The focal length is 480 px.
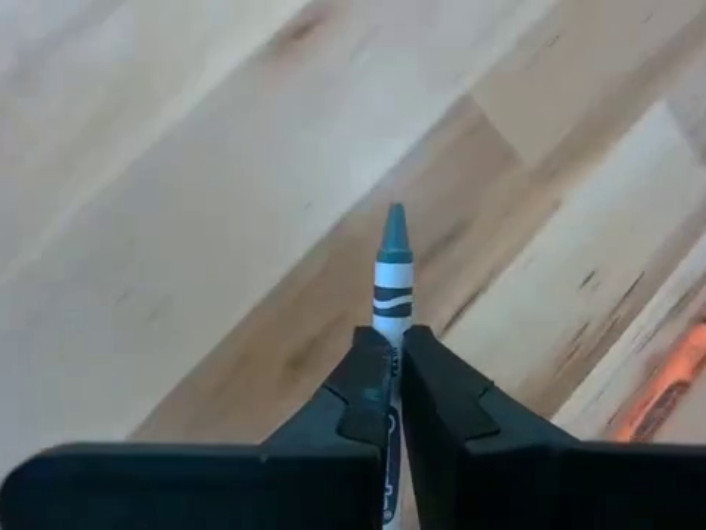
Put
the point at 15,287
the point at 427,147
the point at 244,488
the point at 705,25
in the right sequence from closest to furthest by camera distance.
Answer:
the point at 244,488 → the point at 15,287 → the point at 427,147 → the point at 705,25

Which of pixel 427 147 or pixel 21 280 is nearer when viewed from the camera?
pixel 21 280

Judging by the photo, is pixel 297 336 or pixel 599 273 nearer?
pixel 297 336

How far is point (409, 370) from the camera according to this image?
0.277 feet

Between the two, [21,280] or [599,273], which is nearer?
[21,280]

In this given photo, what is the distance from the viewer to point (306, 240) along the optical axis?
0.396 feet

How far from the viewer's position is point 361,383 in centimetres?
7.5

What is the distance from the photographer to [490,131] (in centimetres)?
13.2

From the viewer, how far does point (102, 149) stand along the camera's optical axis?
0.353 ft

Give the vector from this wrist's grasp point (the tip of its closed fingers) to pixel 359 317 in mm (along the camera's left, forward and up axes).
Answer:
(8, 16, 6)

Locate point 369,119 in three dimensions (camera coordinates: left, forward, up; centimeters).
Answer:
(-0.4, 12.3, 3.7)

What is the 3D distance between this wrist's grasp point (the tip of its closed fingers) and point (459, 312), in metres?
0.03

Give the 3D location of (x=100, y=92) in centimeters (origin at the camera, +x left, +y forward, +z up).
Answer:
(5.7, 10.7, 3.9)

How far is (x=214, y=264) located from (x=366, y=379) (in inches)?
2.20

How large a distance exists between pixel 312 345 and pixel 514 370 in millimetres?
60

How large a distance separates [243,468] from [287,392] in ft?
0.29

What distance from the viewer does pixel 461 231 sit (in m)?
0.13

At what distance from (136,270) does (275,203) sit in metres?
0.04

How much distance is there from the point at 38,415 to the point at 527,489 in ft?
0.36

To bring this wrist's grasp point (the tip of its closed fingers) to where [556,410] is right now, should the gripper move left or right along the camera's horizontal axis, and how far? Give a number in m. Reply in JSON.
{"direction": "right", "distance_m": 0.052}

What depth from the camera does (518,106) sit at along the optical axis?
0.13 metres

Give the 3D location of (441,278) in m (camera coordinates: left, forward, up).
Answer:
(-0.024, 0.131, -0.004)

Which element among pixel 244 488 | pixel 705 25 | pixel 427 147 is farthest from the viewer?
pixel 705 25

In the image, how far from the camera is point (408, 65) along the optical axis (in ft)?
0.41

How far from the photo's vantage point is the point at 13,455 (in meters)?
0.11

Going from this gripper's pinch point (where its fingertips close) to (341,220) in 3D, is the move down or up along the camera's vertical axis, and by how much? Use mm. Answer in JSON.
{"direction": "up", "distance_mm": 31}

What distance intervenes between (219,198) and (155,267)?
2.2cm
